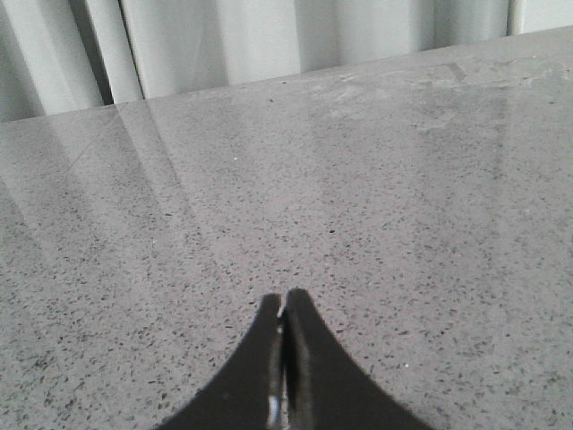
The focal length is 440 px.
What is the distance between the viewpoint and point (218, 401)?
0.221 ft

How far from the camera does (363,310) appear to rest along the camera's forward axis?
210 millimetres

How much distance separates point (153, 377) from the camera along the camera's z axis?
7.69 inches

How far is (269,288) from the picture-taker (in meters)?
0.23

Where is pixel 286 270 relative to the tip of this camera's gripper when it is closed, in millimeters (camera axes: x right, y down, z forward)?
(-2, 5, 129)

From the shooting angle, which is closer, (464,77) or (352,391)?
(352,391)

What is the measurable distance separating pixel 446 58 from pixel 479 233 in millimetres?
402

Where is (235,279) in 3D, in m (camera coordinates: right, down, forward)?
(-0.027, 0.042, 0.245)

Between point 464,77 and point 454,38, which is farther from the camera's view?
point 454,38

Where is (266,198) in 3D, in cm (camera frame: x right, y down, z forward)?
(-1.3, -0.5, 32.4)

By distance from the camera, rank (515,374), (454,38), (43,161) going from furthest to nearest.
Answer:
1. (454,38)
2. (43,161)
3. (515,374)

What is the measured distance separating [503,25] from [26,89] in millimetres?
703

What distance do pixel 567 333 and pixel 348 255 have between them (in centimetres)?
10.7

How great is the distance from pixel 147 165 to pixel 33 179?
0.11m

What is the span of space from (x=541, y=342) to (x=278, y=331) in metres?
0.14

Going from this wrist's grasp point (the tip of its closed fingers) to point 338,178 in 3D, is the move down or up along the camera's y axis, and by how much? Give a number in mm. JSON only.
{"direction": "up", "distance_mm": 52}

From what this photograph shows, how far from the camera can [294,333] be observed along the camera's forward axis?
0.297 ft

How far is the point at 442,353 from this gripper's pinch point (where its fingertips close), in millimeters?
95

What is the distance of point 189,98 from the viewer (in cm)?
60.1

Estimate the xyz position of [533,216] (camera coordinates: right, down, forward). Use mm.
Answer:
(143, 7, 254)

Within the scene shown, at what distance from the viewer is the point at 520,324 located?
0.19 meters

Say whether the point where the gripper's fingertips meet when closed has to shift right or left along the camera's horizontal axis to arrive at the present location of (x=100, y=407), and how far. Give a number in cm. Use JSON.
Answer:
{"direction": "left", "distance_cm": 7.9}

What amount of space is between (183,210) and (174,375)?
152mm

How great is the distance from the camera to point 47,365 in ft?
0.69

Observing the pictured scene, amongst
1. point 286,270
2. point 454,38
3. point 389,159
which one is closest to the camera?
point 286,270

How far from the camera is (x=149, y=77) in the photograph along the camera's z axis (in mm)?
623

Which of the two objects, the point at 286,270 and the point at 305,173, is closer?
the point at 286,270
